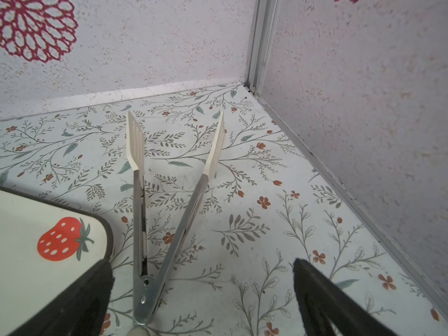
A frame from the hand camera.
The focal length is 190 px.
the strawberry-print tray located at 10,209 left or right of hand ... left
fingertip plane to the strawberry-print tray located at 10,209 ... 0.132 m
